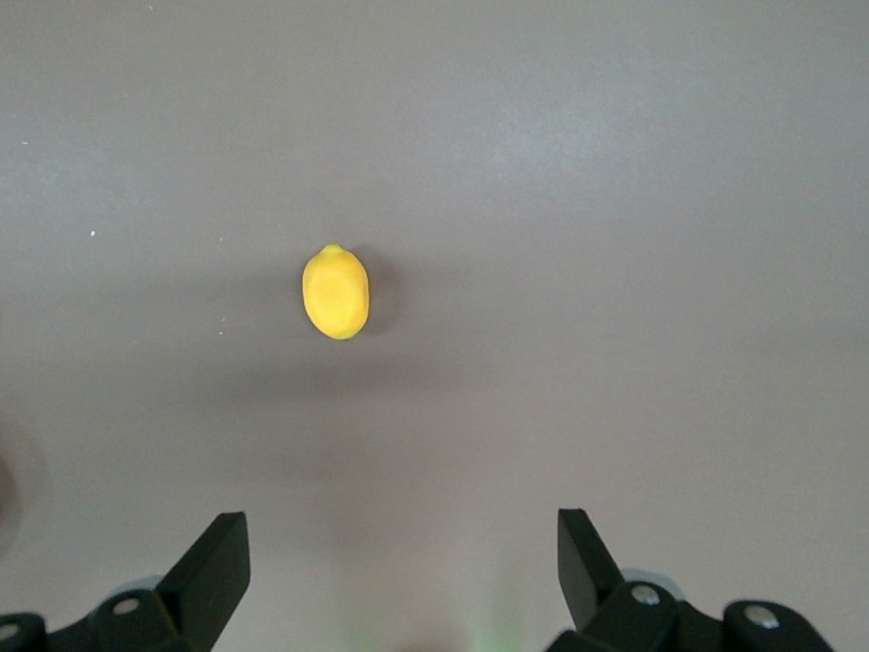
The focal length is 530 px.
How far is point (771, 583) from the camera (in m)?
0.602
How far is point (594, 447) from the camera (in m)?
0.567
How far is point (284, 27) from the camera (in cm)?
47.6
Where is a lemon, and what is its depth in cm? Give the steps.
Position in the image: (336, 291)
Endpoints: (336, 243), (336, 340)
Apparent span = 340 − 243 = 97 px
Actual span ≈ 9.1 cm
Distance from the camera = focal length × actual span ÷ apparent span = 530 × 9.1 ÷ 97 = 49.7 cm
